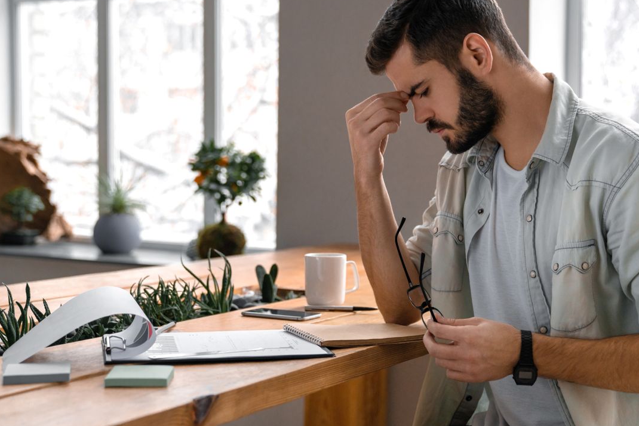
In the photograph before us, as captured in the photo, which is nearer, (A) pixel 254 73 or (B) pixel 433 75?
(B) pixel 433 75

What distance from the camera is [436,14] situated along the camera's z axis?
141 cm

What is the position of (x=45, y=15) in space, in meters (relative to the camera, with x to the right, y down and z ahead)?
(-1.62, -1.17, 4.57)

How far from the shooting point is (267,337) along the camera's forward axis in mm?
1319

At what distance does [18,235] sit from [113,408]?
3.48m

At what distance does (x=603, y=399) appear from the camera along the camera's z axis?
1.24 metres

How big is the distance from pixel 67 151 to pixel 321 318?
11.0ft

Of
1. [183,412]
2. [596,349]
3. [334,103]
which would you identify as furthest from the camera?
[334,103]

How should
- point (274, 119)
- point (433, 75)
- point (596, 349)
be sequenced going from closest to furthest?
point (596, 349) → point (433, 75) → point (274, 119)

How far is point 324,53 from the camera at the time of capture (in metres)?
3.12

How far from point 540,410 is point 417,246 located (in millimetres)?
442

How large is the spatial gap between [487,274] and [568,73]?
5.70ft

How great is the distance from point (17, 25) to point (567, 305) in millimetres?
4241

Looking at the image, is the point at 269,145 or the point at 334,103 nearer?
the point at 334,103

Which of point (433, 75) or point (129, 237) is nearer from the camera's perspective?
point (433, 75)

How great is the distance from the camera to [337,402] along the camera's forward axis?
2134mm

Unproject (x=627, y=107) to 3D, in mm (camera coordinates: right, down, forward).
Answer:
(1151, -393, 2827)

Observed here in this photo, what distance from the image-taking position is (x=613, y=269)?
1288mm

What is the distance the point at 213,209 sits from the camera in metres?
3.98

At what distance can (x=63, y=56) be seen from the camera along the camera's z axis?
4.50m

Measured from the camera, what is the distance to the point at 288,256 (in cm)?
272

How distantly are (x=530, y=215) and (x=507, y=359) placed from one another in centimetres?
30

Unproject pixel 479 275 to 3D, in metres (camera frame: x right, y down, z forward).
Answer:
(0.31, 0.12, 1.49)
